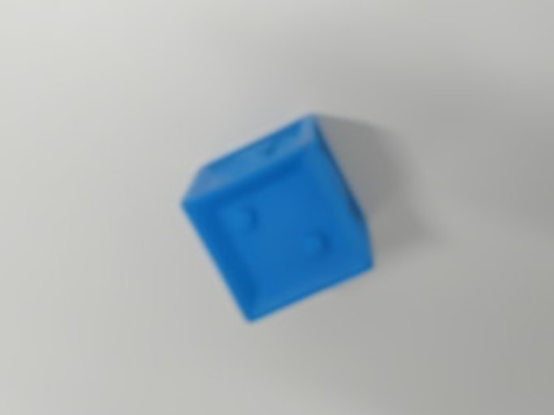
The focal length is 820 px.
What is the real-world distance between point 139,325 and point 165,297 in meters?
0.018

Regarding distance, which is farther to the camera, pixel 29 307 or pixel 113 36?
pixel 29 307

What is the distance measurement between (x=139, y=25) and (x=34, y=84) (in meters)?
0.050

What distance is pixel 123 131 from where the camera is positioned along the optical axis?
34.0 centimetres

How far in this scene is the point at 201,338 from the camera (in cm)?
36.5

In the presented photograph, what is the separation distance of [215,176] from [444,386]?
14.6 centimetres

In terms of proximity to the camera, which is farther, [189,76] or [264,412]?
[264,412]

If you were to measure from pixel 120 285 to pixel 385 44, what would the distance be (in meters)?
0.153

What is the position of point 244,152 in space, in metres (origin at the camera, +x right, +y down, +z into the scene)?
(-0.013, -0.022, 0.327)

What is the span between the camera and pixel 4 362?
1.223ft

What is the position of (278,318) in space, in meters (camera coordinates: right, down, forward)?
(0.001, 0.049, 0.360)

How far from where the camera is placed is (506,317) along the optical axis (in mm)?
354

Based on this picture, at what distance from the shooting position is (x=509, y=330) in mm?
355

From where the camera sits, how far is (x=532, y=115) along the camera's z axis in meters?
0.329

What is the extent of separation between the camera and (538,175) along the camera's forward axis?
33.6 centimetres

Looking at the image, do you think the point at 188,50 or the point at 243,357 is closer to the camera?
the point at 188,50

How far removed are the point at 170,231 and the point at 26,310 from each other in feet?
0.244

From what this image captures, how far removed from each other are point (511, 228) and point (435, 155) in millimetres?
46

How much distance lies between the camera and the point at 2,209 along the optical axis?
353 millimetres

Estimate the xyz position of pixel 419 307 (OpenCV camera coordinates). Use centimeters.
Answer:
(6.2, 4.4, 35.5)

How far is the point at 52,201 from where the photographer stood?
0.350 m
